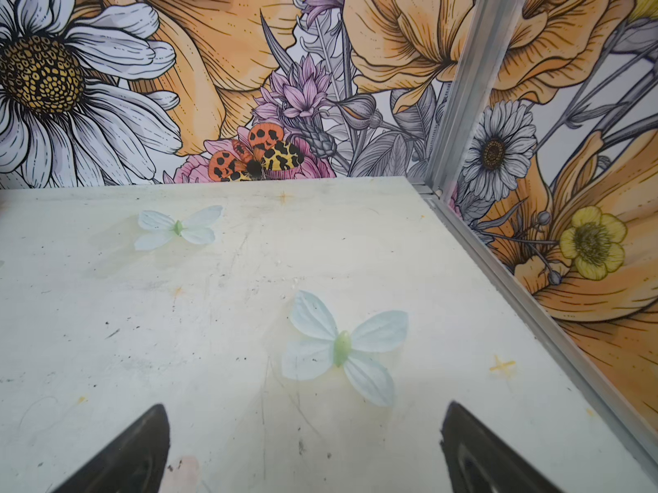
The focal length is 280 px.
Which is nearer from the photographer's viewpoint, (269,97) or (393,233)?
(393,233)

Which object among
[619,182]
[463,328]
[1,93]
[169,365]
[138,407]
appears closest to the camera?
[138,407]

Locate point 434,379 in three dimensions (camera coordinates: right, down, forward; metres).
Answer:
(0.077, 0.093, 0.208)

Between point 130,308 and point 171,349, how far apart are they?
0.209 ft

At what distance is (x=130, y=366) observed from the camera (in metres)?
0.191

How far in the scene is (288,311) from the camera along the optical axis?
0.798 feet

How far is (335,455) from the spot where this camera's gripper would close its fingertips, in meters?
0.098

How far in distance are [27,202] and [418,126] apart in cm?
57.6

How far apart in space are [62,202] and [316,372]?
40.7cm

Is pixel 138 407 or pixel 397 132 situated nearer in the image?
pixel 138 407

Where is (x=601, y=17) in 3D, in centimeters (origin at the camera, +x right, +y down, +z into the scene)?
(24.3, -19.3, 28.3)

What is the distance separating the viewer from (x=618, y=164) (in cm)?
27.0

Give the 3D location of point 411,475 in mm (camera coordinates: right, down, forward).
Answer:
(48, 127, 161)

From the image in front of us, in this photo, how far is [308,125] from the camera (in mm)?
428

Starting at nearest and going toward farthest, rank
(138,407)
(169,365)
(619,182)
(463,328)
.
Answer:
(138,407) < (169,365) < (463,328) < (619,182)

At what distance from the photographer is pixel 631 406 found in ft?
0.849

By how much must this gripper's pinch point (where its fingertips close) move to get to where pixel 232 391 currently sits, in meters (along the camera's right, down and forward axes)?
(-0.060, 0.041, 0.094)

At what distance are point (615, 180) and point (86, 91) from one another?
59.5 cm

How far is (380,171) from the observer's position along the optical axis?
0.498 m

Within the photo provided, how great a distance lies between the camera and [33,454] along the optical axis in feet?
0.475

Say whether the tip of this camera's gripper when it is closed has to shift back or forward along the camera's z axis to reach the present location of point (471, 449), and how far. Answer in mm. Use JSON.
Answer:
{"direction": "back", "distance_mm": 18}

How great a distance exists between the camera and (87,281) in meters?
0.248

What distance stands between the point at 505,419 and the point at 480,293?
0.115m

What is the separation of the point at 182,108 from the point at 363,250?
31.5 centimetres

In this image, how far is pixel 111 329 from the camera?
8.36 inches

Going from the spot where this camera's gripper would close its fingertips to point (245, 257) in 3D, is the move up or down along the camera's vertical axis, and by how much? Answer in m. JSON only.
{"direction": "up", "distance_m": 0.043}

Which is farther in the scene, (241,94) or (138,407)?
(241,94)
